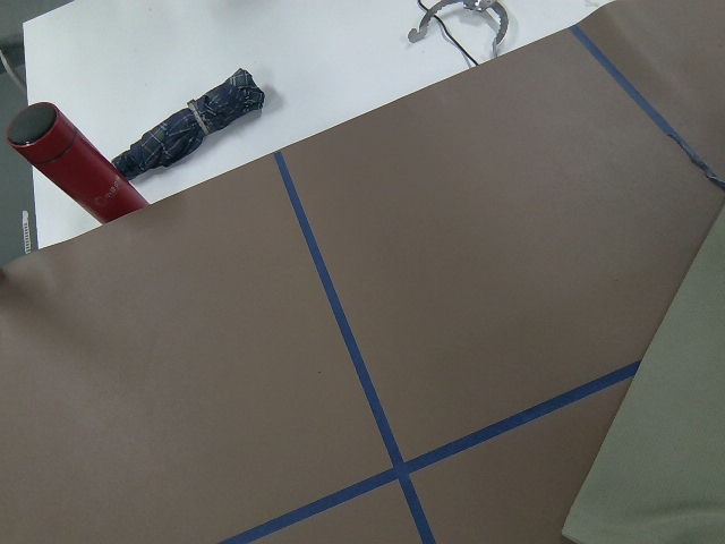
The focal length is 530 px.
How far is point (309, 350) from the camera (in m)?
0.529
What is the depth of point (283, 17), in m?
0.914
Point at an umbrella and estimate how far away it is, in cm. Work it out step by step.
Position in the image: (238, 96)
Edges: (177, 112), (198, 144)
Span in pixels = sqrt((198 - 177)^2 + (144 - 112)^2) = 38 px
Actual span: about 5.5 cm
Depth = focal length * actual span / span in pixels = 530 * 5.5 / 38 = 76.7 cm
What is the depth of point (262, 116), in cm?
81.9
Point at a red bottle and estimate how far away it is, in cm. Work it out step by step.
Position in the image: (41, 133)
Edges: (56, 185), (94, 148)
Span in pixels = sqrt((94 - 56)^2 + (185 - 148)^2) = 53 px
Actual span: about 6.1 cm
Depth = focal length * actual span / span in pixels = 530 * 6.1 / 53 = 61.0 cm
